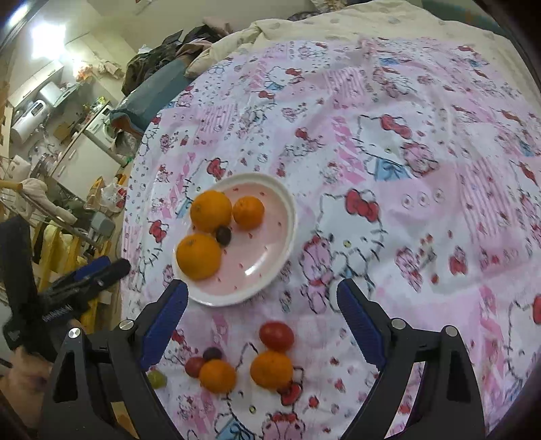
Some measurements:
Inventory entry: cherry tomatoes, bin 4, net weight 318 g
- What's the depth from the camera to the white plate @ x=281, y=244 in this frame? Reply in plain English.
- It's about 9.9 in away.
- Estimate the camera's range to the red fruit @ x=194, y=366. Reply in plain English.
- About 7.9 in from the camera.
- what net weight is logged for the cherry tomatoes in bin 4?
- The logged net weight is 318 g.
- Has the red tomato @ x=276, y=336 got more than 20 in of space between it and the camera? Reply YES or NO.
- NO.
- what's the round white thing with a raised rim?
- a plate
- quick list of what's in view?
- A plate, round orange, red and dark fruit-like items, a patterned cloth, black gripper parts and a cluttered room behind.
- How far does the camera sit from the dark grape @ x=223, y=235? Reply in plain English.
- I'd say 11.3 in.
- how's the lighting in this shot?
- bright, with glare at top left
